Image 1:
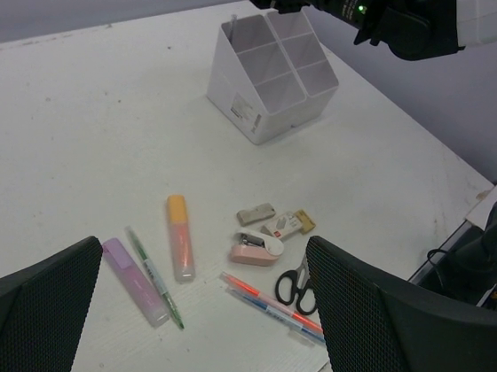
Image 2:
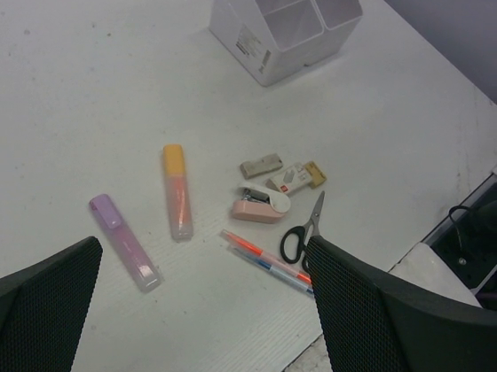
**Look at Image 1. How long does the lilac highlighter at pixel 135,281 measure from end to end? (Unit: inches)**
close to 4.7 in

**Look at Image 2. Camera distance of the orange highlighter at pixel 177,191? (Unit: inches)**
15.7 in or so.

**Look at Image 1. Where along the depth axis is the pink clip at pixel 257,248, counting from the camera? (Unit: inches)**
I'd estimate 17.5 in.

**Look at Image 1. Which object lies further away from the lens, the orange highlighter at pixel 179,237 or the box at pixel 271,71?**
My answer is the box.

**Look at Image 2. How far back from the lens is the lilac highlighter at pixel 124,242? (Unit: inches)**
I'd estimate 14.4 in.

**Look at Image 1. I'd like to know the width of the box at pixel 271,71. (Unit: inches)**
Approximately 8.7 in.

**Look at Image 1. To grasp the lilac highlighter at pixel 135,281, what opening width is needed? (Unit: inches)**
Approximately 1.0 in.

